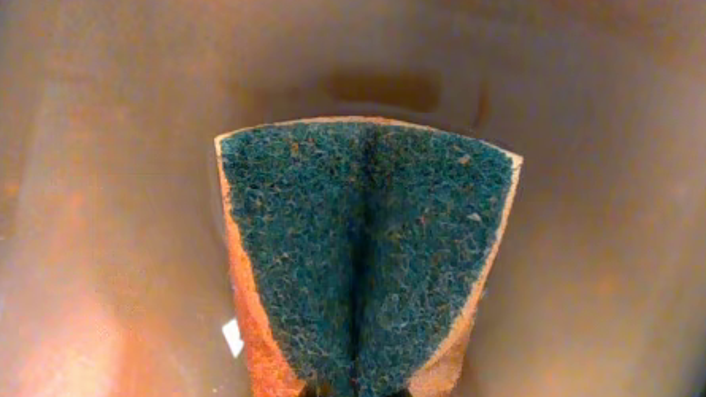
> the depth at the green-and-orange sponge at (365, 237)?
About 8.8 centimetres from the camera.
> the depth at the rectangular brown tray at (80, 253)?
About 11.2 centimetres from the camera.
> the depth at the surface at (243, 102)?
About 10.7 centimetres from the camera.
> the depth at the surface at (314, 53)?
About 10.6 centimetres from the camera.
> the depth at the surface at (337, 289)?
About 8.6 centimetres from the camera.
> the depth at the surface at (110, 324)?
About 11.4 centimetres from the camera.
